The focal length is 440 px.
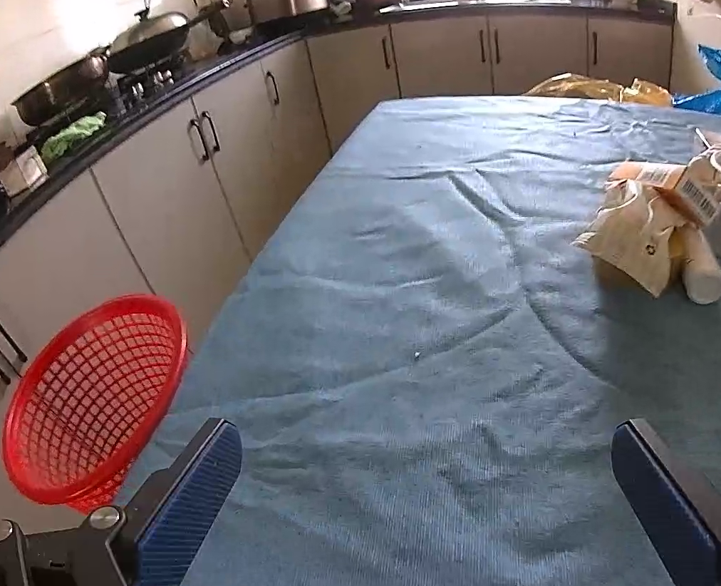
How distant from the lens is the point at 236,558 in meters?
0.18

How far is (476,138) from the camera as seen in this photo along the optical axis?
0.49m

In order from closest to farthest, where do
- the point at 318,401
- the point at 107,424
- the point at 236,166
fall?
the point at 318,401 → the point at 107,424 → the point at 236,166

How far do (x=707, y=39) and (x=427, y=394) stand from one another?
4.583 ft

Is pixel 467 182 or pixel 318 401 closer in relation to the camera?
pixel 318 401

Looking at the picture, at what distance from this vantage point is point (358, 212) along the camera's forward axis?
1.304ft

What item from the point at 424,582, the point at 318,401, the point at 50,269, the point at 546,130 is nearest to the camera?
the point at 424,582

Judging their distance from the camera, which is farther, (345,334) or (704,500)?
(345,334)

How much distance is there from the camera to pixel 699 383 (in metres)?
0.19

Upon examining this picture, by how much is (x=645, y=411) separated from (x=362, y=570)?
16.6 centimetres

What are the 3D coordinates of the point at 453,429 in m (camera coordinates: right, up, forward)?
(0.047, -0.071, 0.216)

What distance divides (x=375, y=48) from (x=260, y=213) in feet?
2.55

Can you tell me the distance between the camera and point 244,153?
1.30 m

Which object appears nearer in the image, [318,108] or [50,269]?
[50,269]

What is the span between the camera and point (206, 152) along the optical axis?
1.13 m

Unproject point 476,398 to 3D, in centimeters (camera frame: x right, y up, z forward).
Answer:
(6.2, -5.7, 22.7)

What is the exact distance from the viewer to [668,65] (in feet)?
3.79

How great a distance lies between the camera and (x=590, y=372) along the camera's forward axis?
0.722ft

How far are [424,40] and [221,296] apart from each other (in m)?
1.16

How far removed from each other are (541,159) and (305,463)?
379 millimetres

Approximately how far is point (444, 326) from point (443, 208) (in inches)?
5.66

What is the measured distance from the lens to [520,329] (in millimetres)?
257

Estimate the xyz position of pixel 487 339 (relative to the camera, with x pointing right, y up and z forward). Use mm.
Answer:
(76, -28, 256)
